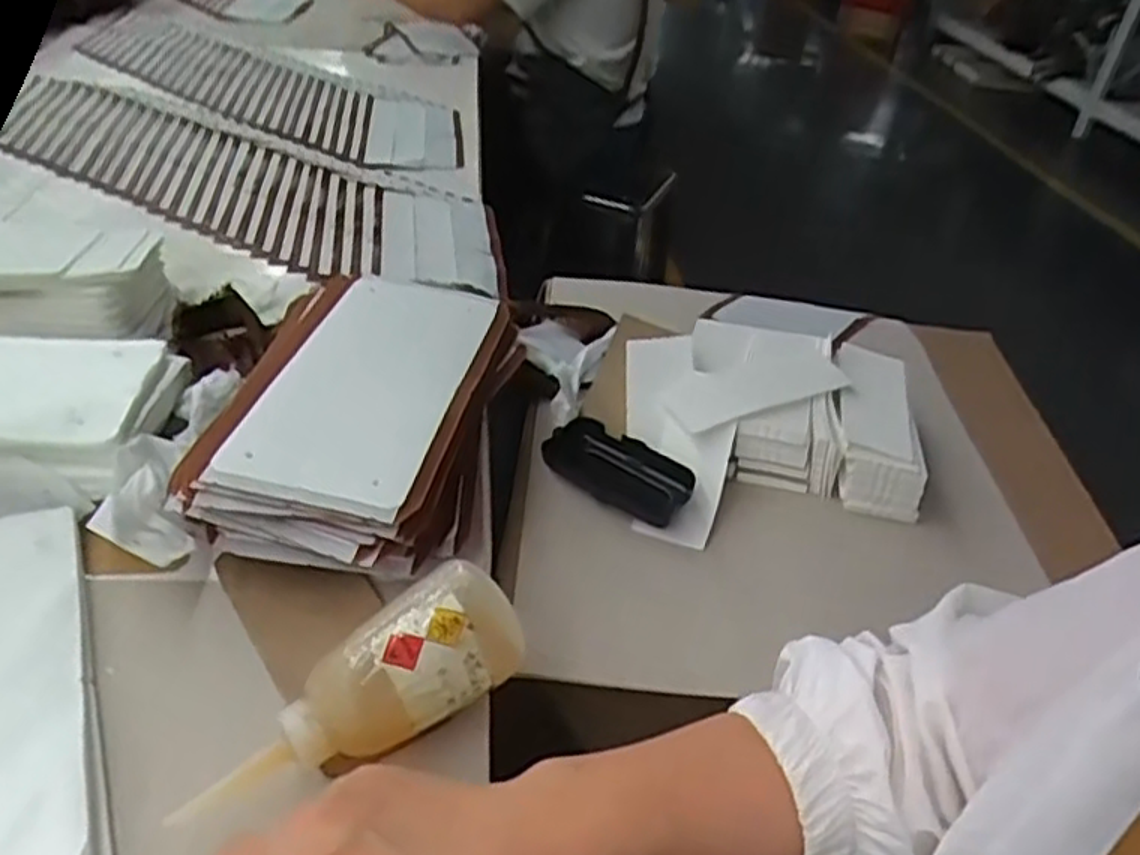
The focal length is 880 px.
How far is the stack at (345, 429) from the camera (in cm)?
58.7
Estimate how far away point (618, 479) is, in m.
0.624
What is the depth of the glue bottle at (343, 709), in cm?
42.2
